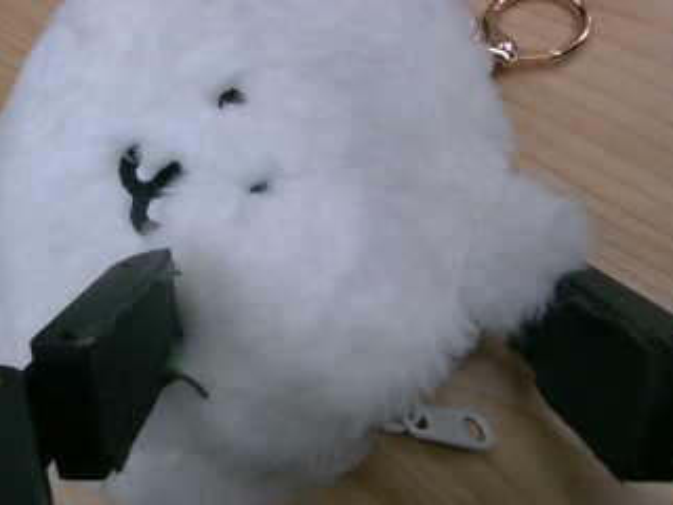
Looking through the camera, the point at column 589, row 163 is about 0.114 m away.
Checking the point at column 173, row 322 against the point at column 613, row 224, the one with less depth is the point at column 173, row 322.
As far as I can tell, the point at column 522, row 299 is 0.081 m from the camera.
The point at column 589, row 163 and the point at column 613, row 224 sit about 0.016 m from each other.
The camera is separated from the point at column 125, row 236 by 0.100 m.
The vector from the point at column 173, row 322 to the point at column 125, row 236 has a length of 0.027 m.
From the point at column 522, row 299 to the point at column 587, row 116 it is 0.064 m.
